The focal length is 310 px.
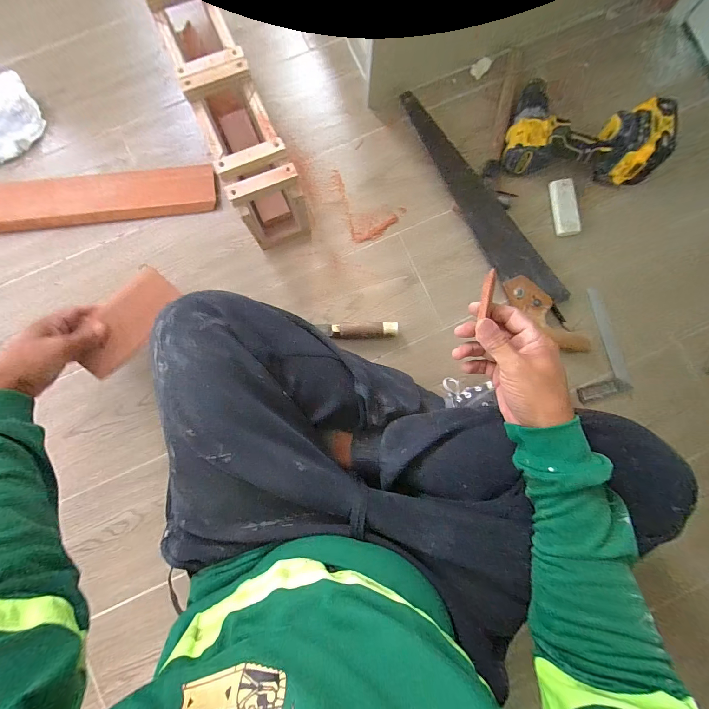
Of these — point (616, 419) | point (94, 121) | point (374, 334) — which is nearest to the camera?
point (616, 419)

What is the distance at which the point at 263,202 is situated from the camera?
0.54 m

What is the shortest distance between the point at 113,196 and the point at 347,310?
0.49m

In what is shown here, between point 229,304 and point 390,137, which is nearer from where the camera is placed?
point 229,304

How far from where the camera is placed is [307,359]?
422 millimetres

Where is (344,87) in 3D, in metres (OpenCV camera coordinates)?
(-0.019, -0.537, 0.617)

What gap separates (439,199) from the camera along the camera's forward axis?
58.7 centimetres

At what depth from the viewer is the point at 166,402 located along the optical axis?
15.13 inches

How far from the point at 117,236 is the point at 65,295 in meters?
0.15

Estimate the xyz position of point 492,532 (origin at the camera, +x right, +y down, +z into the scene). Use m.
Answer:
(0.168, 0.217, 0.375)

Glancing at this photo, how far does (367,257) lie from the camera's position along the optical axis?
58.3 cm

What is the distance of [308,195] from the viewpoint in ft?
1.94

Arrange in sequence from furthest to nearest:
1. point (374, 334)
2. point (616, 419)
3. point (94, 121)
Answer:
point (94, 121) → point (374, 334) → point (616, 419)

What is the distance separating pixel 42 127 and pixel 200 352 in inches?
25.05

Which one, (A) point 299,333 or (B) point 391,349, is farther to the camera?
(B) point 391,349

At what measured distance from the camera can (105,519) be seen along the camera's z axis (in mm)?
528

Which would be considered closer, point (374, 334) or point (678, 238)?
point (374, 334)

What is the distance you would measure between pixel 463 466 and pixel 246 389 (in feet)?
0.98

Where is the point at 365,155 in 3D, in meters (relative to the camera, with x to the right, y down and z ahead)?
(0.022, -0.390, 0.602)

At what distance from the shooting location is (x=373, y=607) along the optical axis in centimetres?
28.4

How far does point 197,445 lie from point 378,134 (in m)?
0.64

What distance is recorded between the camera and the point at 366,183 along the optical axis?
0.60 m

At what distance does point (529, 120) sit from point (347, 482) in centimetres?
68.1
